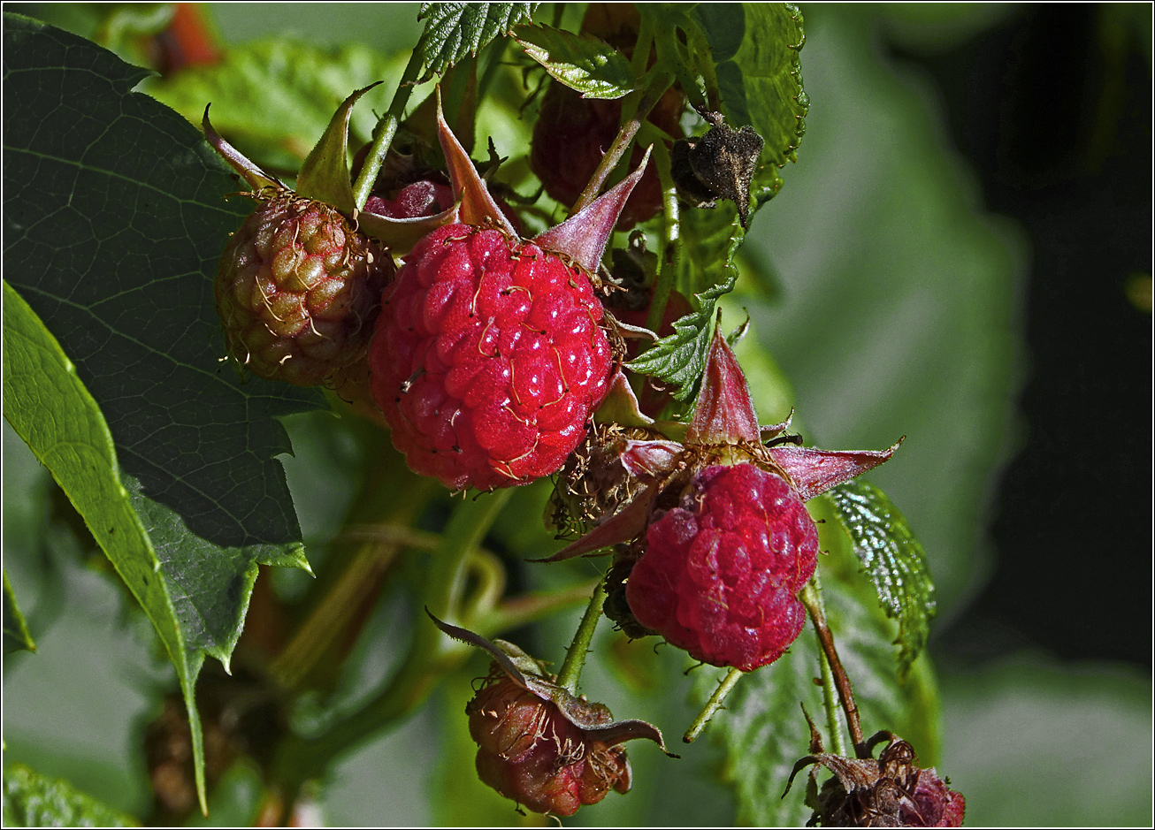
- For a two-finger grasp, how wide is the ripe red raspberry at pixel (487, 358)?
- 1.8 centimetres
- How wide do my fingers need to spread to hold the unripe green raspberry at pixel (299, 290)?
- 1.2 centimetres
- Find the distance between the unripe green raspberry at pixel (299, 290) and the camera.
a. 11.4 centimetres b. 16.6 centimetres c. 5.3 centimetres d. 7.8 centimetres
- a
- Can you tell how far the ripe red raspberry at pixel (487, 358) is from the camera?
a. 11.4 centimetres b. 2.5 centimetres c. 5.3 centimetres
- a
